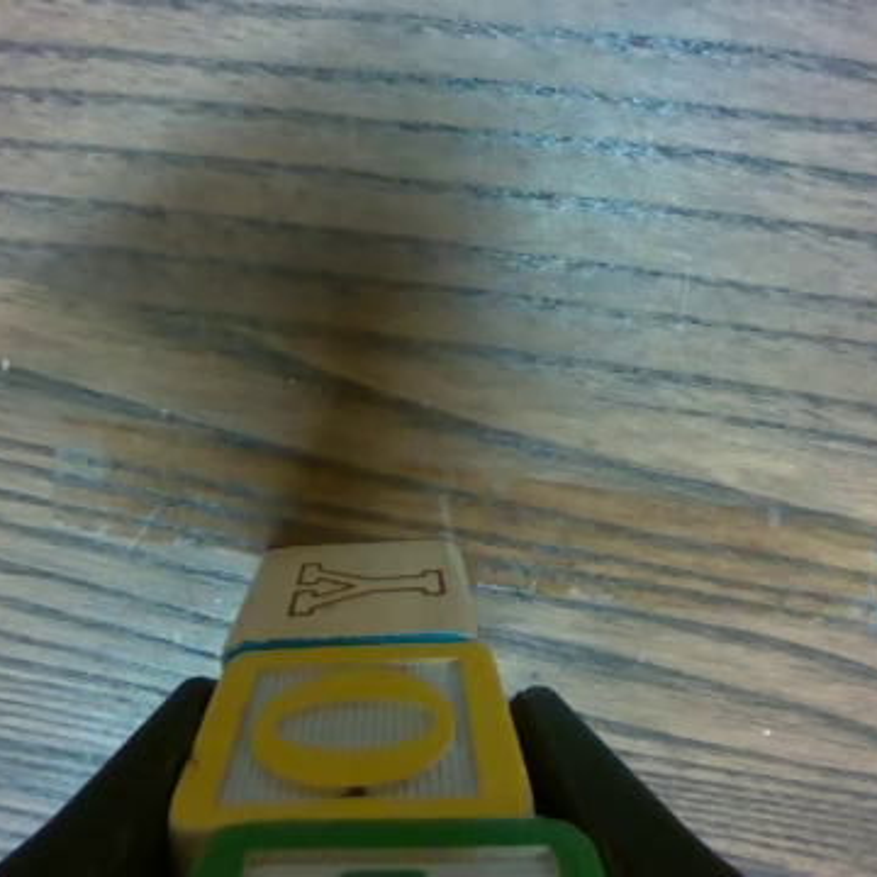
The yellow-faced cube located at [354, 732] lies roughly 2.4 centimeters from the fingertips.
